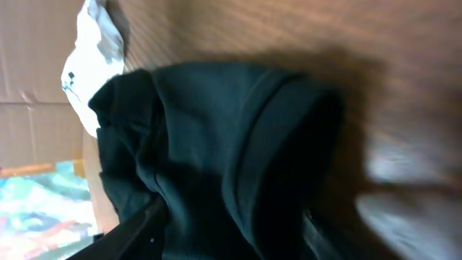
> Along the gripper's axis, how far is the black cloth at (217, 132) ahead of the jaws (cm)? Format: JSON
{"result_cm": 4.8}
